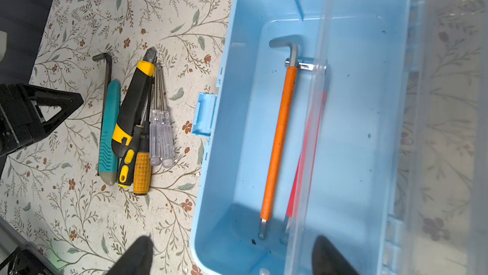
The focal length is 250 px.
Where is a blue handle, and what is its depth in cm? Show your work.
Location: (107, 158)
Opposite edges: (107, 172), (111, 81)
Span in the image = √((111 − 107)² + (172 − 81)²) = 91 px
True span ≈ 14.1 cm
Distance = focal length × true span / span in the image = 250 × 14.1 / 91 = 38.7 cm
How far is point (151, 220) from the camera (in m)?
0.342
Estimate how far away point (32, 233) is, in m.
0.456
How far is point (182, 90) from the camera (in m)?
0.356
